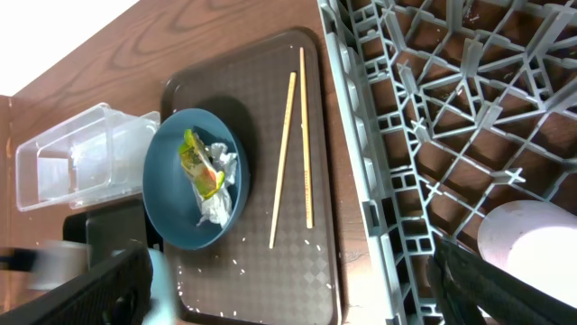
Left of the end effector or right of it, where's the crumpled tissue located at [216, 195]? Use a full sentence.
Relative to the end effector, the crumpled tissue located at [216, 195] falls on the left.

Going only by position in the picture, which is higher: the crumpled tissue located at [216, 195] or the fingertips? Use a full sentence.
In the picture, the crumpled tissue located at [216, 195] appears higher than the fingertips.

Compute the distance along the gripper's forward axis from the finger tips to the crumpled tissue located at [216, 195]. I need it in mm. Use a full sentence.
To be level with the crumpled tissue located at [216, 195], the gripper must still advance 277 millimeters.

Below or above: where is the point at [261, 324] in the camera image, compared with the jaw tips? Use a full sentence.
In the camera image, the point at [261, 324] is below the jaw tips.

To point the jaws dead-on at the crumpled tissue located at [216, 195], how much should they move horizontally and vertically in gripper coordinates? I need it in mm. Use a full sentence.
The alignment correction needed for the crumpled tissue located at [216, 195] in the end effector's frame is 98 millimeters left and 141 millimeters down.

